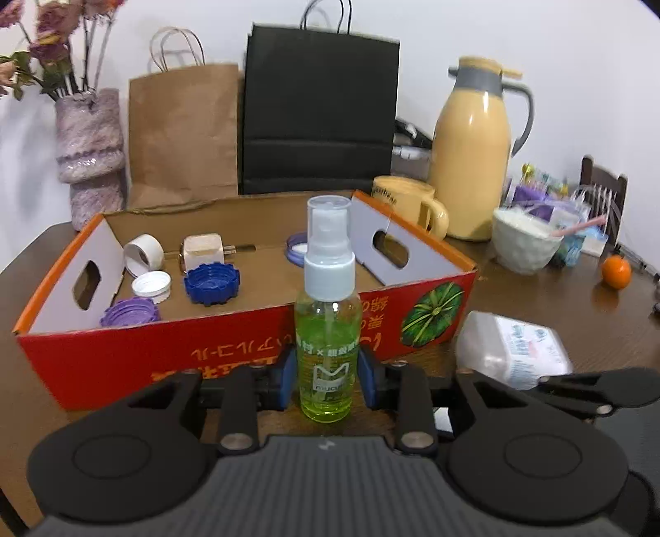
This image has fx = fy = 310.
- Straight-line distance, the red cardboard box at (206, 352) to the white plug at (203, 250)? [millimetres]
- 169 mm
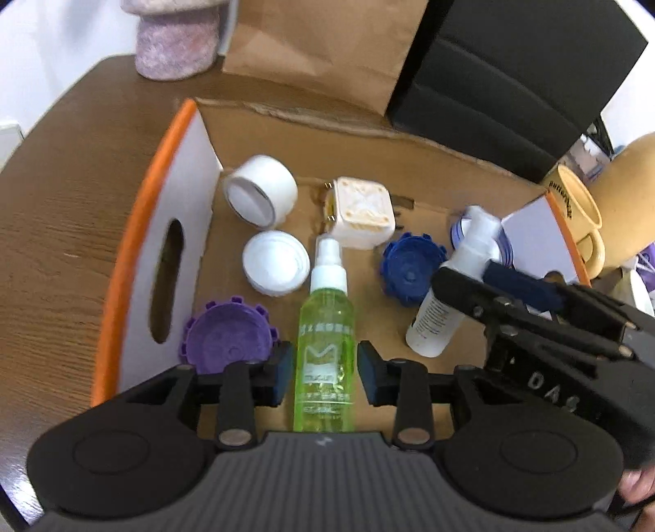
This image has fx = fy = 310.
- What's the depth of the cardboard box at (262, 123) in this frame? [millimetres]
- 186 mm
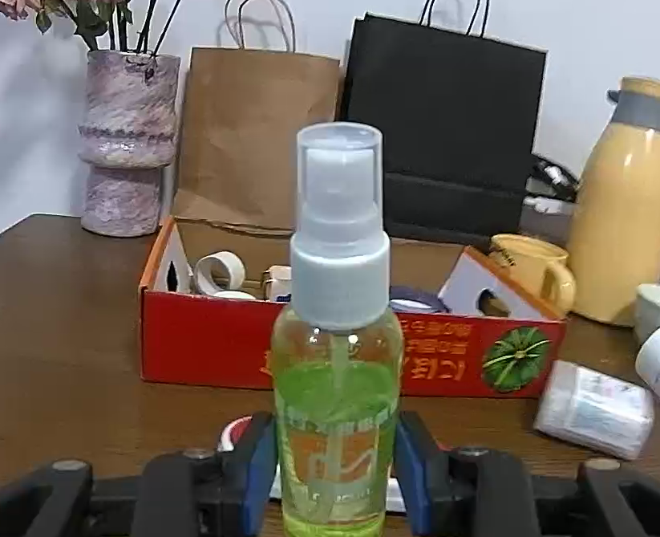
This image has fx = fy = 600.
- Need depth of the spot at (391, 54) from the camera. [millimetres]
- 722 mm
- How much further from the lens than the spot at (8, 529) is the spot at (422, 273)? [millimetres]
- 590 mm
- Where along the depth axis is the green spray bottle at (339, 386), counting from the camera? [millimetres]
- 126 mm
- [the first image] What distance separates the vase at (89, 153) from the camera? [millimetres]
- 349 mm
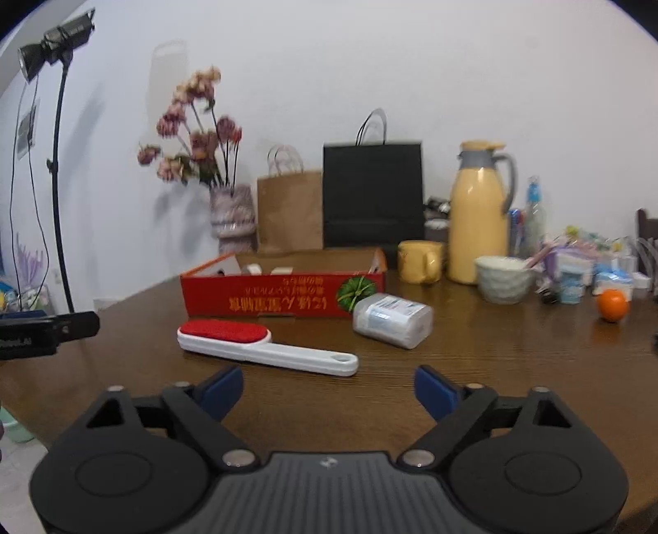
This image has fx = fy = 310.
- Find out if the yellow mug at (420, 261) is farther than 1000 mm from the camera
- nope
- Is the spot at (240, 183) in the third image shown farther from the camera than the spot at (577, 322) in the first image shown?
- yep
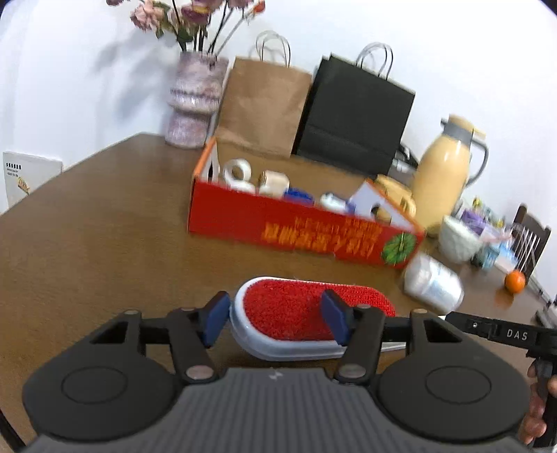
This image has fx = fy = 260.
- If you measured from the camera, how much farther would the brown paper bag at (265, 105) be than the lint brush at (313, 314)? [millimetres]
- 445 mm
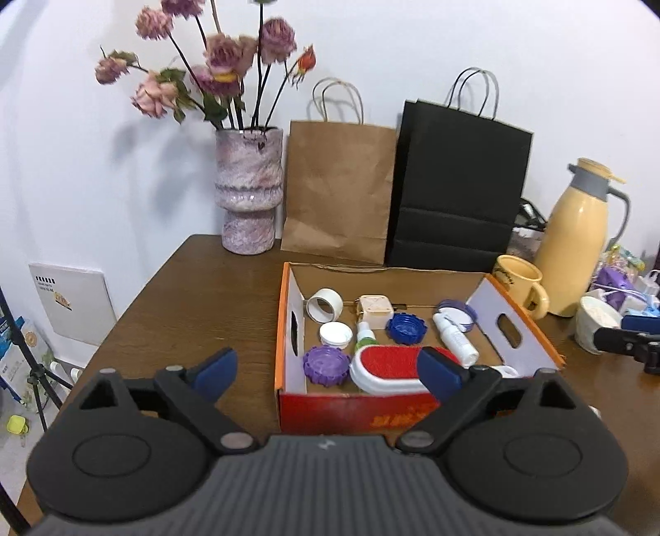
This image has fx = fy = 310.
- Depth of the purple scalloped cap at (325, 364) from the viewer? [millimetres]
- 334 mm
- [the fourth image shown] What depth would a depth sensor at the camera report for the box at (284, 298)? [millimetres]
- 453 mm
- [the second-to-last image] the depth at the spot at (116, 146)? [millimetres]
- 483 mm
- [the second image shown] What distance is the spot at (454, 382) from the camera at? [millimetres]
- 89 mm
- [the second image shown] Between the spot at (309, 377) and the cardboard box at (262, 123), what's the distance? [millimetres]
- 161 mm
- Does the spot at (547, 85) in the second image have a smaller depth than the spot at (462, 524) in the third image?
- nope
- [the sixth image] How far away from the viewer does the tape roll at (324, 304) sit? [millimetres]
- 428 mm
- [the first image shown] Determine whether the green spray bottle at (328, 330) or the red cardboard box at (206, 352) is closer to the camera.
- the green spray bottle
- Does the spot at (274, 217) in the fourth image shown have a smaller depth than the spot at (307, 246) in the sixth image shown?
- nope
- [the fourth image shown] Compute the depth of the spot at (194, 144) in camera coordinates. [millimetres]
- 659 mm
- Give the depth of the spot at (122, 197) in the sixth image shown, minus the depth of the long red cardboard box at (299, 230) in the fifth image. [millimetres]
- 329 mm
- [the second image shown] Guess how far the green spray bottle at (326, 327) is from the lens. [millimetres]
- 151 mm
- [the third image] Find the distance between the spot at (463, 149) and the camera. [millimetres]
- 756 mm
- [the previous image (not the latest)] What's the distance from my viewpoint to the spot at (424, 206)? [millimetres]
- 572 mm
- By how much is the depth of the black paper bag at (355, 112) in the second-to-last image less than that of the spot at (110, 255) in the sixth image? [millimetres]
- 145 mm
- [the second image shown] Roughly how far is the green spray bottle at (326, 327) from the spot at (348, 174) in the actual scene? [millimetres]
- 134 mm
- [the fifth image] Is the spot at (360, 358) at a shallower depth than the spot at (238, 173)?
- yep
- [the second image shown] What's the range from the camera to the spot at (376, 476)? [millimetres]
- 48 mm
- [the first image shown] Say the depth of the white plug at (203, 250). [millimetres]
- 301 mm
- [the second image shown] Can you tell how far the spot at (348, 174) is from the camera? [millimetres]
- 232 mm
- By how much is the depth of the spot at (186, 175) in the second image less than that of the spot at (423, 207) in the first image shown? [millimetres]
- 258 mm
